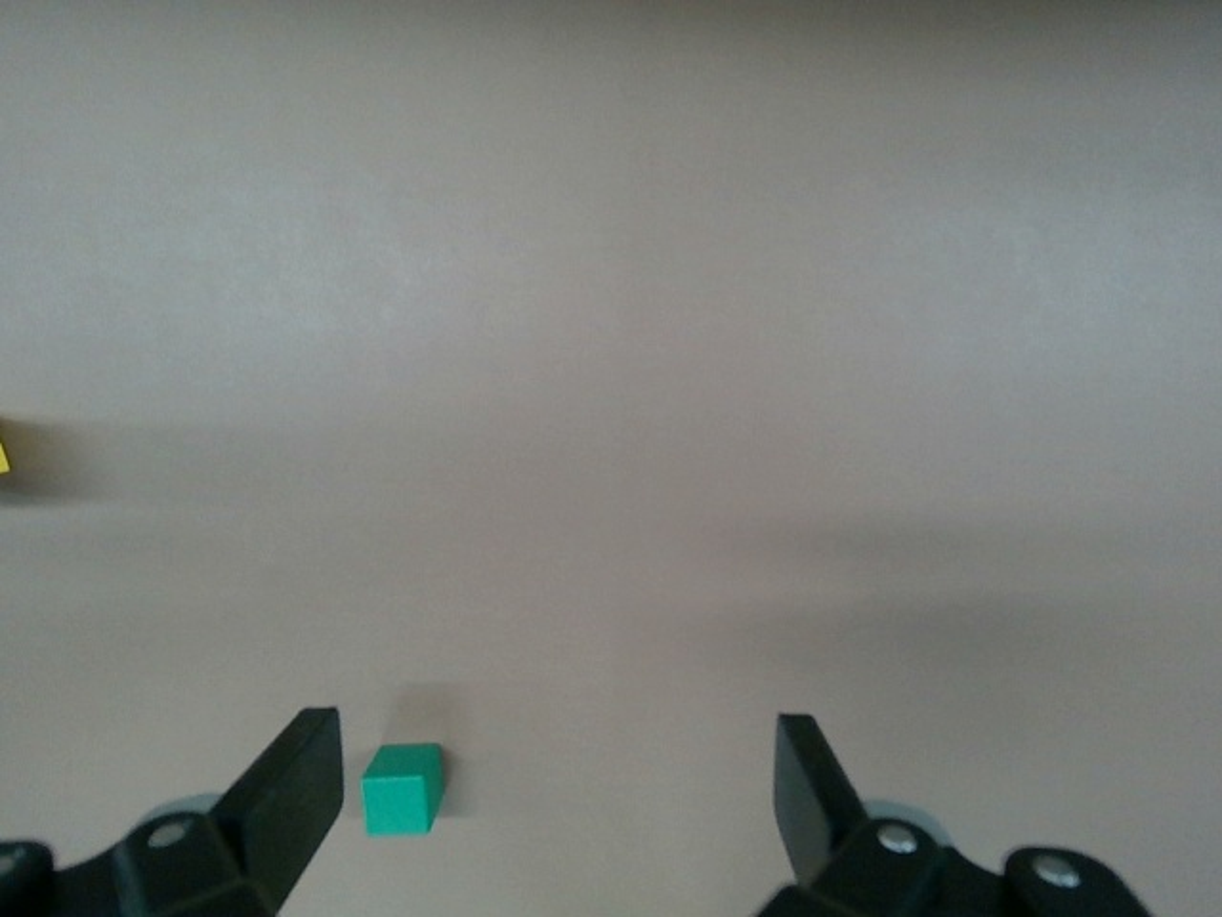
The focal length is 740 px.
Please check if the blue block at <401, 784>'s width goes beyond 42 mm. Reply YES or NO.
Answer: YES
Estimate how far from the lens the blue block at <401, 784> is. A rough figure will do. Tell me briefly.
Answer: 557 mm, roughly.
